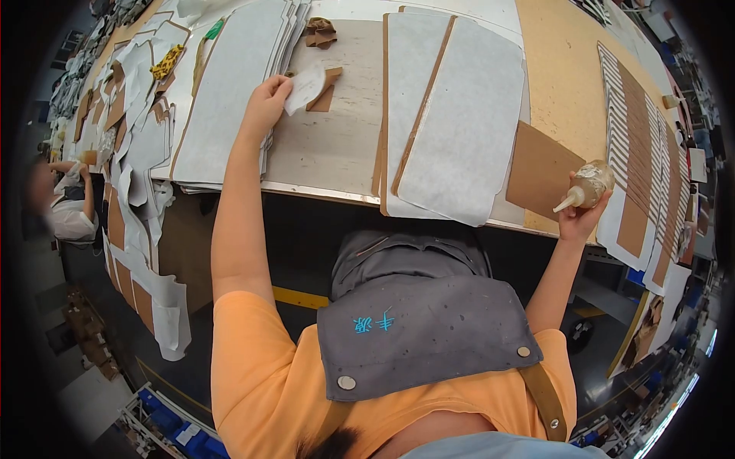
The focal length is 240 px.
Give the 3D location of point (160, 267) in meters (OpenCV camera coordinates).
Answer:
(-0.622, 0.132, 0.469)

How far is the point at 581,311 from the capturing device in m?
0.87

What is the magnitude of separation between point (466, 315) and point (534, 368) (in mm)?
103

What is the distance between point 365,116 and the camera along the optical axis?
37.3 centimetres

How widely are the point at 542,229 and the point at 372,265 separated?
13.17 inches

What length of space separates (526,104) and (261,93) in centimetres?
46.8

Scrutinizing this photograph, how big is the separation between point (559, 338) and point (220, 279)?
47.6 cm

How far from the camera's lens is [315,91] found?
0.27 meters

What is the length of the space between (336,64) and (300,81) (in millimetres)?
112

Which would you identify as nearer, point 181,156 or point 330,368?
point 330,368

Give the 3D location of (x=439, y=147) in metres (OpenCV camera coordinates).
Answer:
(0.109, -0.123, 0.365)

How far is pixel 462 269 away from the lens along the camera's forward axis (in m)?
0.39

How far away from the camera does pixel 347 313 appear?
8.61 inches

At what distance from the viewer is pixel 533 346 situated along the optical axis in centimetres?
18.2

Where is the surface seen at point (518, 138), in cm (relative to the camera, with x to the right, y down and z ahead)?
(26.8, -15.5, 35.6)

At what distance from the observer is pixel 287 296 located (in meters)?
1.58

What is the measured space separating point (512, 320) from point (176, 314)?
2.826 ft

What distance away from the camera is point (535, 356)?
0.17 meters

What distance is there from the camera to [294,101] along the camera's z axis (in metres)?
0.29
